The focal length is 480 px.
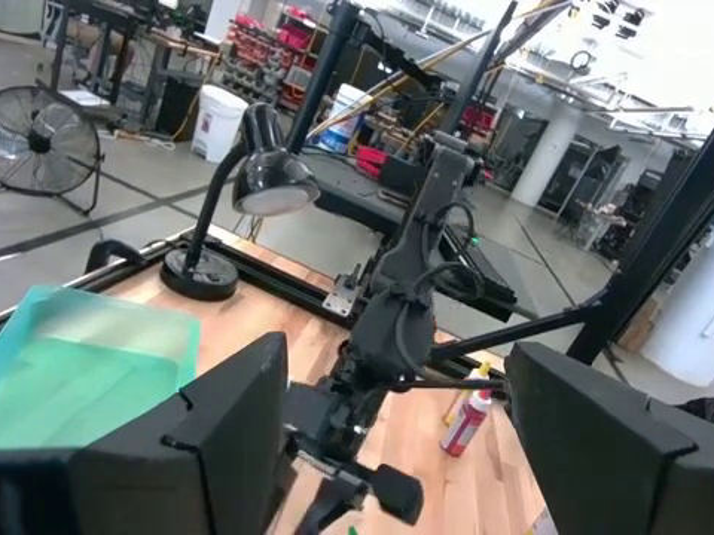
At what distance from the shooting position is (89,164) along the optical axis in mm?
2529

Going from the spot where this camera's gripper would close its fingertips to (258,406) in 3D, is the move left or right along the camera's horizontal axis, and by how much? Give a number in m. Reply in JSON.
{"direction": "left", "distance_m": 0.027}

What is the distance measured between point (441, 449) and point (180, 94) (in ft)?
13.25

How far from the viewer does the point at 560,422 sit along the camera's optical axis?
8.2 centimetres

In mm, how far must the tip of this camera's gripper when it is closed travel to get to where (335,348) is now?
678

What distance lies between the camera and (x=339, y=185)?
3.931 feet

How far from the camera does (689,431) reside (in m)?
0.07

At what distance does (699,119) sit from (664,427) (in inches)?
201.27

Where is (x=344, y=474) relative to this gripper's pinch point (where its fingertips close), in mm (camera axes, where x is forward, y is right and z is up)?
(261, -20, -140)

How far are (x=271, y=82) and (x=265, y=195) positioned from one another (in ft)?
11.97

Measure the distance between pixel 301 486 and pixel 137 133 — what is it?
3.97 metres

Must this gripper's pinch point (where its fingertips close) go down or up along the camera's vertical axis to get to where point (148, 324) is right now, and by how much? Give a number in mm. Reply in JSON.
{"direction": "down", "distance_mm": 50}

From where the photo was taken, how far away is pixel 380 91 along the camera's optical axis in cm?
147.2

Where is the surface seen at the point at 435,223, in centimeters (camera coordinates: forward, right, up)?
(40.7, 6.6, 3.7)

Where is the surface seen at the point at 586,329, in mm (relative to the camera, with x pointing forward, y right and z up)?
(736, 353, -95)

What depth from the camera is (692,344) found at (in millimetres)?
3267

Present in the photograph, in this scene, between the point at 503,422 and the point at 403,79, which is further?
the point at 403,79

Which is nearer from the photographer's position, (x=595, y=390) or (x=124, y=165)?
(x=595, y=390)

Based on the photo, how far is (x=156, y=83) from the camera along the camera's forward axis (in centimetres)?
384.7

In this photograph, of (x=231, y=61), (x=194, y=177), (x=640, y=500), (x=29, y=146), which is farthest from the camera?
(x=231, y=61)

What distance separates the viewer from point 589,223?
4.50m

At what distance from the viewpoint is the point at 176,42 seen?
12.117ft

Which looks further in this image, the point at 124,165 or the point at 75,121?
the point at 124,165

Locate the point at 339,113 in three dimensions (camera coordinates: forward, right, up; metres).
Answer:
(1.443, -0.051, 0.460)

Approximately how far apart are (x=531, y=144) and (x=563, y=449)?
16.886ft

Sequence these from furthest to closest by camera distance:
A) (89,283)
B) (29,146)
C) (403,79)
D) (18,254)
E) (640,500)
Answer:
1. (29,146)
2. (18,254)
3. (403,79)
4. (89,283)
5. (640,500)

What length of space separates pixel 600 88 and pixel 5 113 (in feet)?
14.93
